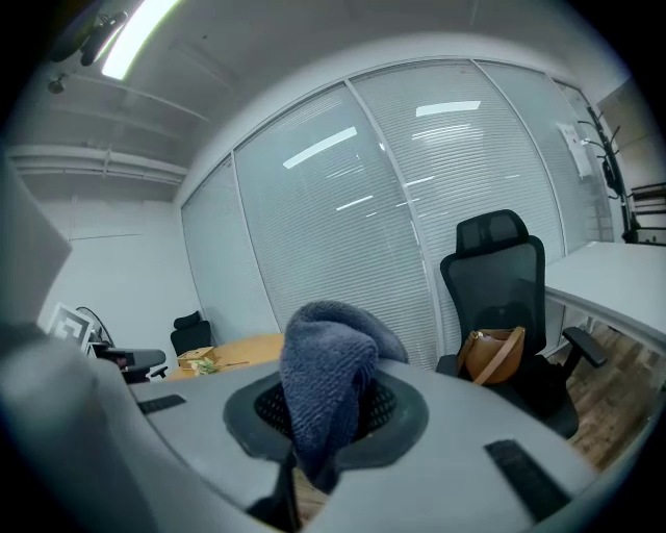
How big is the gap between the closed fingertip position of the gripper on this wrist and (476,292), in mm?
786

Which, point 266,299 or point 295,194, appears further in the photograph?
point 266,299

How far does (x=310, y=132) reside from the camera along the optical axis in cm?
83.6

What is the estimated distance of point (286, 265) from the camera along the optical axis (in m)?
1.02

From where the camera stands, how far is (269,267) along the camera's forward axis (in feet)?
3.49

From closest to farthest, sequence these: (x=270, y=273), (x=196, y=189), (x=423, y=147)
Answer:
1. (x=423, y=147)
2. (x=270, y=273)
3. (x=196, y=189)

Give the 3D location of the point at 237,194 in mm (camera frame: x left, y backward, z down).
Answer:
(759, -1061, -613)

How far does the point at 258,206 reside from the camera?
3.353 feet

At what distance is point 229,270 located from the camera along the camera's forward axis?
1.20 meters

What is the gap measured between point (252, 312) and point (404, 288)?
1141mm

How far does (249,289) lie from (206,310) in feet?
2.66

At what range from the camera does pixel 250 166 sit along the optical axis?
3.301ft

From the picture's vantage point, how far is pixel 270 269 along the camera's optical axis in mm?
1062

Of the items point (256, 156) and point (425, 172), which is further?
point (256, 156)

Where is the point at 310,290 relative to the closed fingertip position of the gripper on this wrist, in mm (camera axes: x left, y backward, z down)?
(138, -882, 73)

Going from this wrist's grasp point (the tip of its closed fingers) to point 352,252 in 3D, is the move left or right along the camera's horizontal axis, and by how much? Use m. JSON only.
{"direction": "right", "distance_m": 0.113}

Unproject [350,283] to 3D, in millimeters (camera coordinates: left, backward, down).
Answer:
(-97, -901, 72)

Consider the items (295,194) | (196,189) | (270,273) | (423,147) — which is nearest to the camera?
(423,147)

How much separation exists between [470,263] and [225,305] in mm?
1818

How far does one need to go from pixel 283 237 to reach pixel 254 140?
89.8 centimetres

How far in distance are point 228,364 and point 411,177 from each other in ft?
4.75

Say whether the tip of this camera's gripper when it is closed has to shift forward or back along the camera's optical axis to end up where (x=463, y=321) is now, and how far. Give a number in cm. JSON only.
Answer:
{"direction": "forward", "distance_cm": 47.2}

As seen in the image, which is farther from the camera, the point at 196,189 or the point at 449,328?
the point at 196,189

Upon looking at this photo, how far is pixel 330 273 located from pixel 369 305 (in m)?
0.30

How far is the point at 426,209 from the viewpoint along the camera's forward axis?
712mm

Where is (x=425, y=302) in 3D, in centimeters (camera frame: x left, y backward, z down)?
(-50.2, -78.1, 17.1)

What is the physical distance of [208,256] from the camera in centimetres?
127.3
